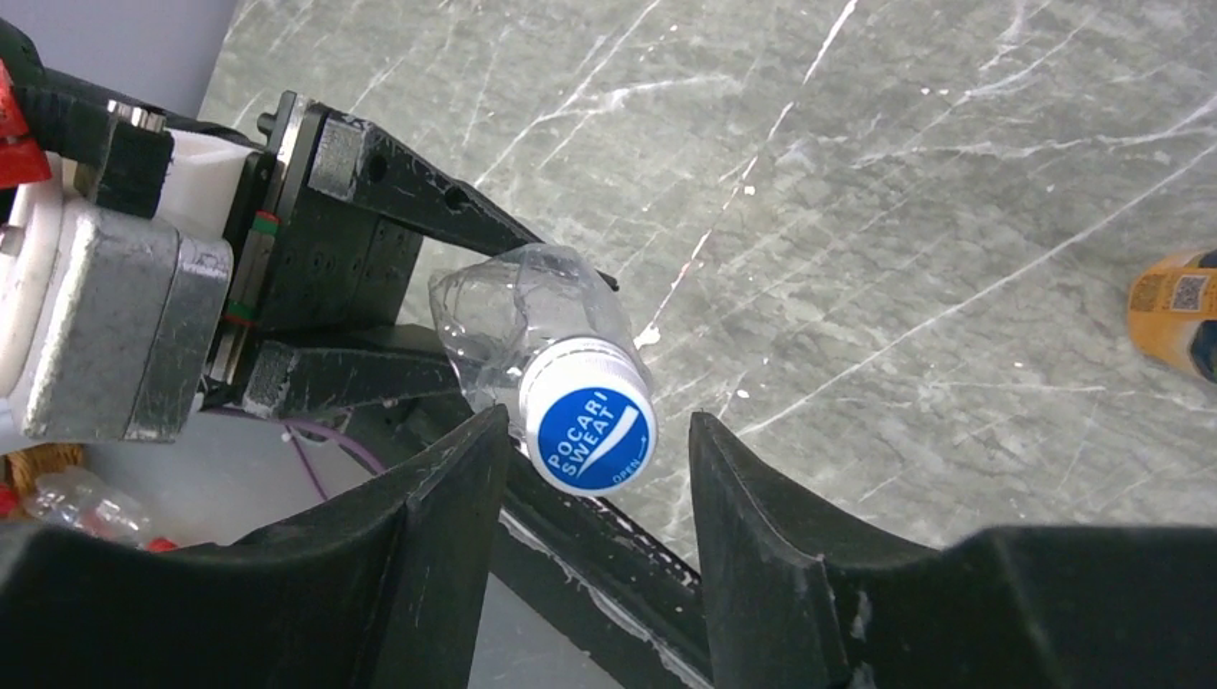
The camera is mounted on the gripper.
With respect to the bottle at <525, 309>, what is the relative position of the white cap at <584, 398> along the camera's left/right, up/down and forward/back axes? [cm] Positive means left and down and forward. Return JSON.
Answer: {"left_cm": -2.1, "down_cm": 2.2, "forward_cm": -5.5}
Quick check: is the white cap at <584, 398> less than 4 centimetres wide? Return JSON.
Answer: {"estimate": true}
